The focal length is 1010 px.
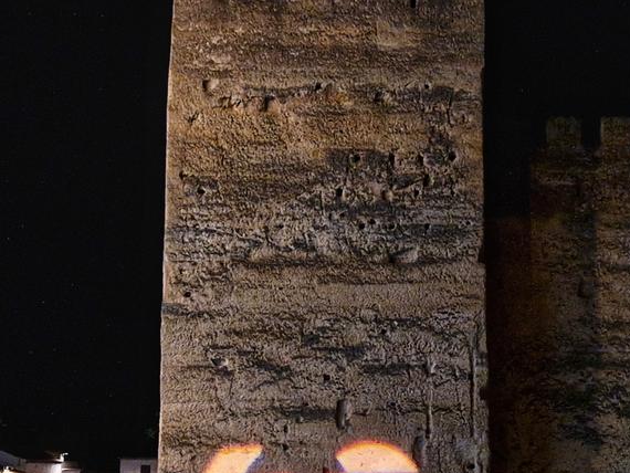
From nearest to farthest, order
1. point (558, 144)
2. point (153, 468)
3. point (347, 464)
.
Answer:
point (347, 464) → point (558, 144) → point (153, 468)

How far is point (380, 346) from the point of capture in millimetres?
12027

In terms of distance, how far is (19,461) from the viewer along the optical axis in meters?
44.9

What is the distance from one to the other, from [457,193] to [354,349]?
2.27 meters

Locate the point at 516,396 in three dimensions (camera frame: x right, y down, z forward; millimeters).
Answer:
(2679, 2121, 13219)

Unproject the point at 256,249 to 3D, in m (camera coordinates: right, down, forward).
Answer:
(-0.68, 0.16, 12.43)

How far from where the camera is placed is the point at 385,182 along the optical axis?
12.5 metres

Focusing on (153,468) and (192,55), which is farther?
(153,468)

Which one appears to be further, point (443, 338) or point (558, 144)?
point (558, 144)

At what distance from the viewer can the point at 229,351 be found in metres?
12.2

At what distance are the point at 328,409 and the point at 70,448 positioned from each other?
40.2 m

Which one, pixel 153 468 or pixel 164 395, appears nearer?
pixel 164 395

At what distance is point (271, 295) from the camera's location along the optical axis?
12285 millimetres

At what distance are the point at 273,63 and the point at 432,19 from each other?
6.71 ft

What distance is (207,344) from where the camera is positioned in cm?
1221

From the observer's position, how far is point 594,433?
13.0 m

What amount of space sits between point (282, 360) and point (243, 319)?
68 cm

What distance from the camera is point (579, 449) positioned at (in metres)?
13.0

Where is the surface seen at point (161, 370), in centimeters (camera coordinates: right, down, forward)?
(-179, 159, 1221)

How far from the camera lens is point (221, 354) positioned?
1216cm

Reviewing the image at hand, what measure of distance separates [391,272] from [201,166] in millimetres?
2643

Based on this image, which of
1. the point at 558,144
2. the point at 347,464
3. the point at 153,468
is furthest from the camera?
the point at 153,468

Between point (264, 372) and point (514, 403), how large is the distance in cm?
348
